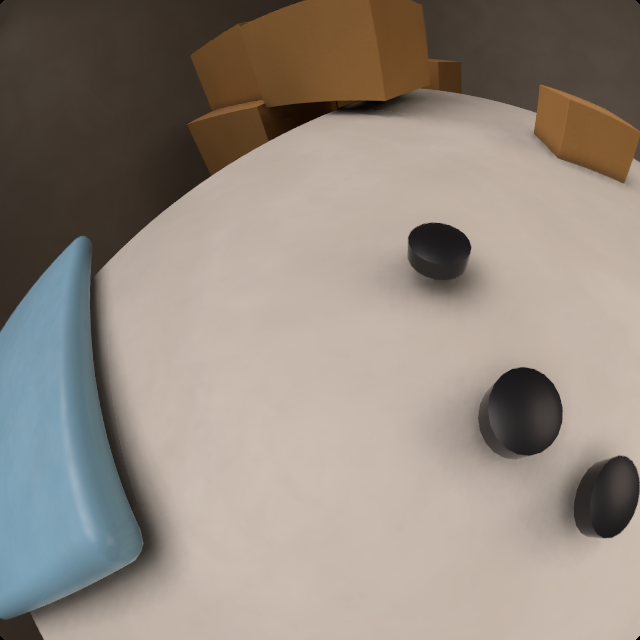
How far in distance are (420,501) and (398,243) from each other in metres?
0.24

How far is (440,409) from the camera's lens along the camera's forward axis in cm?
17.5

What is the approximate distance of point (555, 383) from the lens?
158 millimetres

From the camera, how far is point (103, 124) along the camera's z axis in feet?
3.40

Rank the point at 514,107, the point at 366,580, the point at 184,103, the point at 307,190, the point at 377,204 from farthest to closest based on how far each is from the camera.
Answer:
the point at 184,103
the point at 514,107
the point at 307,190
the point at 377,204
the point at 366,580

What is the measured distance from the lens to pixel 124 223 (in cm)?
154.1

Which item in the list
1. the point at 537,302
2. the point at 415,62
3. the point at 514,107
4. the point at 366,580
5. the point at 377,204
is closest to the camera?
the point at 366,580

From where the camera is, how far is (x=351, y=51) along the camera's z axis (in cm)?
43.5

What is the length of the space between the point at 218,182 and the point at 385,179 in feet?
1.13

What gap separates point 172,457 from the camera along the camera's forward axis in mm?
190

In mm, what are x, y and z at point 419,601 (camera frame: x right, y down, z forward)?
(65, 184, 99)

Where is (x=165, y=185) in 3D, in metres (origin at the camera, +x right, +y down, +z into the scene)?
(-1.177, -1.025, 1.657)

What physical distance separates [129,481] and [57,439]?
0.271 feet

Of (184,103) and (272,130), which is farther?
(184,103)

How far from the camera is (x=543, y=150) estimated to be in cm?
38.0

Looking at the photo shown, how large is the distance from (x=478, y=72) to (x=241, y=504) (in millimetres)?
2856

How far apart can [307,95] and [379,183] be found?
1.813 feet

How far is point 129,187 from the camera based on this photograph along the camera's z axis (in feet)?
4.72

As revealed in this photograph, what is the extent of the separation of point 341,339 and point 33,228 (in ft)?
6.93

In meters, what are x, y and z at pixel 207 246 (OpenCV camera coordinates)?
(-0.158, -0.103, 0.350)

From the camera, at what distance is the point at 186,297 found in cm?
29.8

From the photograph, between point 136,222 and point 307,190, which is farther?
point 136,222

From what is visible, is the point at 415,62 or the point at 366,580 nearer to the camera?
the point at 366,580
